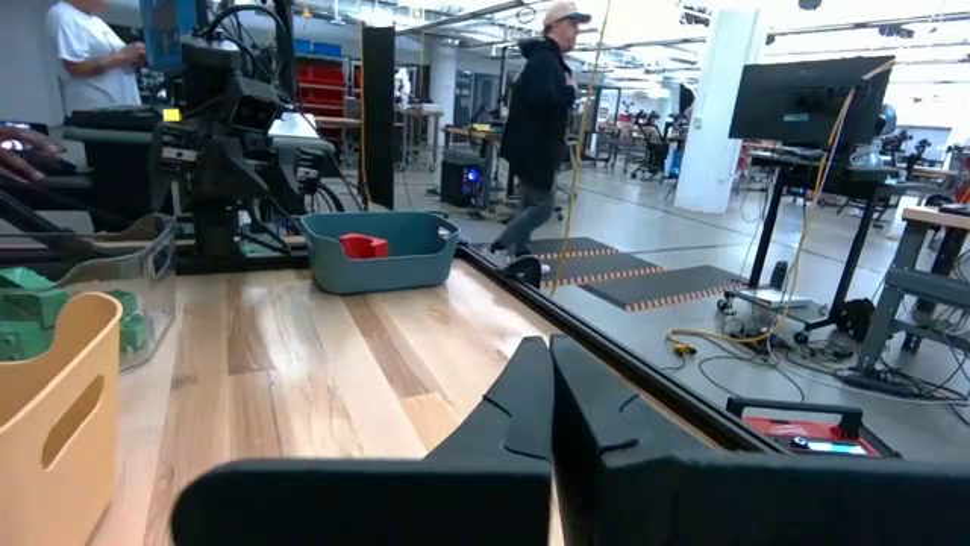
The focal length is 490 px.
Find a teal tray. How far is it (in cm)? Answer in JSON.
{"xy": [419, 234], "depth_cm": 79.8}
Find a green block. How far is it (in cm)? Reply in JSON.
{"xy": [25, 342], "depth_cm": 41.9}
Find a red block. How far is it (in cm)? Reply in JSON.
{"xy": [366, 247], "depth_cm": 67.4}
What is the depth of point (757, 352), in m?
2.83
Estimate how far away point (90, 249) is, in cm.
58.5
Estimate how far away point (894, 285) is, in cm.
257.3
